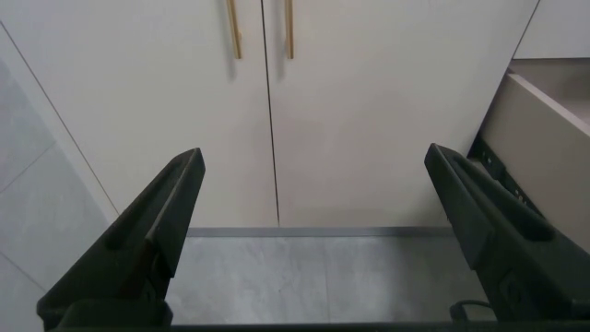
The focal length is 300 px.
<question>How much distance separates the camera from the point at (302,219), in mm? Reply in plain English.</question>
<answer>The distance from the camera to the point at (302,219) is 782 mm.</answer>
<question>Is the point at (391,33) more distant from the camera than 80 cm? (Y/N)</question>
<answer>N</answer>
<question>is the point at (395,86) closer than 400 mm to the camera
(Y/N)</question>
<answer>N</answer>
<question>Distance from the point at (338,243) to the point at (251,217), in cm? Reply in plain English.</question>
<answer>From the point at (251,217) to the point at (338,243) it is 29 cm.</answer>
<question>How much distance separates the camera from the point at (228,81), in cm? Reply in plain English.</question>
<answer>The distance from the camera to the point at (228,81) is 52 cm.</answer>
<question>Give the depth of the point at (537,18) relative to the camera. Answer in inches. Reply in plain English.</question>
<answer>The camera is separated from the point at (537,18) by 18 in.</answer>
